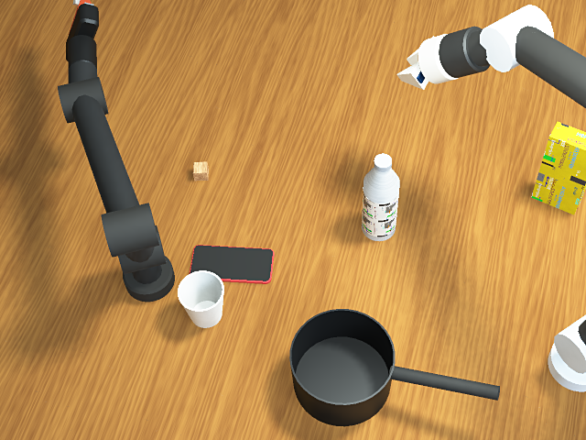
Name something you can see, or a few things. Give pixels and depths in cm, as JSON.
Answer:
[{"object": "cube", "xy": [200, 170], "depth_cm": 182.4}, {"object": "phone", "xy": [234, 263], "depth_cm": 172.6}]

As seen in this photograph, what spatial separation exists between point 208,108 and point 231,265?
0.39m

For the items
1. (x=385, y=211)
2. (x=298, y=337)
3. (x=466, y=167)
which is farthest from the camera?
(x=466, y=167)

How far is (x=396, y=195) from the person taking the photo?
1655 mm

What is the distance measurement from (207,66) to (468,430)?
94.3 centimetres

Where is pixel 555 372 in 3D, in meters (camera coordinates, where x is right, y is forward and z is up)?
(0.435, 1.568, -0.253)

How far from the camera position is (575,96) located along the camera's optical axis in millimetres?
1273

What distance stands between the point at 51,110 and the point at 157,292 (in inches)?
20.65

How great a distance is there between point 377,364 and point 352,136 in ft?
1.65

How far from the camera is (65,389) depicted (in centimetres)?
160.9

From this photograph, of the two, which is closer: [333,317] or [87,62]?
[333,317]

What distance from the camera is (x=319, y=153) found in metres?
1.87

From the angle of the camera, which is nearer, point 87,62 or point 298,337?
point 298,337

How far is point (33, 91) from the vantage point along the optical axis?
199.2 centimetres

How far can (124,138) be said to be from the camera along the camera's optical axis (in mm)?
1910

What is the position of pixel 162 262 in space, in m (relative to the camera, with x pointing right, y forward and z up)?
(-0.224, 1.622, -0.073)

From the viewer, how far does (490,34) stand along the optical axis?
4.618ft

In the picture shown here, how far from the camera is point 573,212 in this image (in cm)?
176.0
